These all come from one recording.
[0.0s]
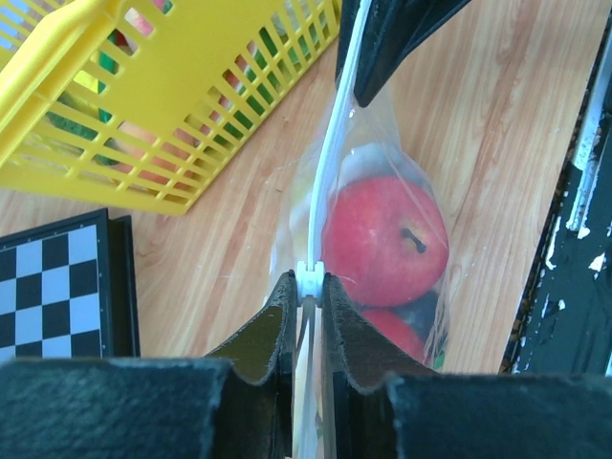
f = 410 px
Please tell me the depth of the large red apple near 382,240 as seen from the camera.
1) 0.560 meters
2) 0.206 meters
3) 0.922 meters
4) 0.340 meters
2
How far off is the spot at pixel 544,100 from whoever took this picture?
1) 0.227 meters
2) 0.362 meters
2
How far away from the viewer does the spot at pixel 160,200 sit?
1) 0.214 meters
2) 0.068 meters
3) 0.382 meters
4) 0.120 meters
3
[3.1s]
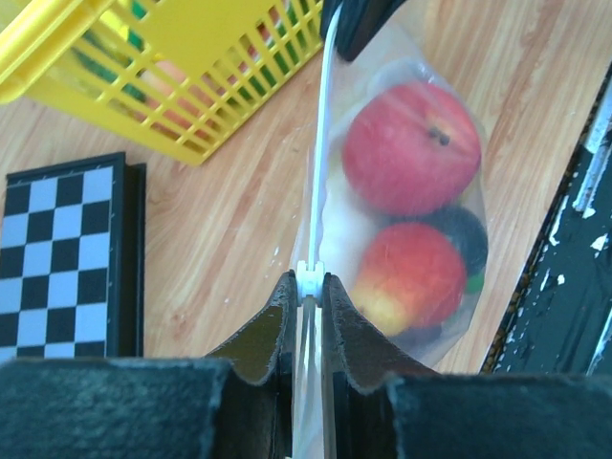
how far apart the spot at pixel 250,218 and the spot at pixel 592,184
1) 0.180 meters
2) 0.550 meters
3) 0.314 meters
3
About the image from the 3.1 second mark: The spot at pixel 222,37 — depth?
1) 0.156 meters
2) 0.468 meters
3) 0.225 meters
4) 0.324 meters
4
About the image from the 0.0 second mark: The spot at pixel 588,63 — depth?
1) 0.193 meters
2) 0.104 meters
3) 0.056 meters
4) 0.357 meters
4
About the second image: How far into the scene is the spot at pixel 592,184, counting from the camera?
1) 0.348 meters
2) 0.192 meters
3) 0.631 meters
1
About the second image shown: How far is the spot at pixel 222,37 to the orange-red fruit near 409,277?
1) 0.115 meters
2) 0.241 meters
2
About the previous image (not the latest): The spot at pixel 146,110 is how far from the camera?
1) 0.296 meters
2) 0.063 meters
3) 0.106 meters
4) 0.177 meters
1
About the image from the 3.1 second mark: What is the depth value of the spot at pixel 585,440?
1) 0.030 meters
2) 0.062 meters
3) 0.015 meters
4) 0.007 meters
1
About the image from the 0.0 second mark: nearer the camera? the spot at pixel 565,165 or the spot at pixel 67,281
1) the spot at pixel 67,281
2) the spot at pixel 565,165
2
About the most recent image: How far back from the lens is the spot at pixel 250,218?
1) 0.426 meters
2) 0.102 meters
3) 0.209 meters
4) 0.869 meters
1
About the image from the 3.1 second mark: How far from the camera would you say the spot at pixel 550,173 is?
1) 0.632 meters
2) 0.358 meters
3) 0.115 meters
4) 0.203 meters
2
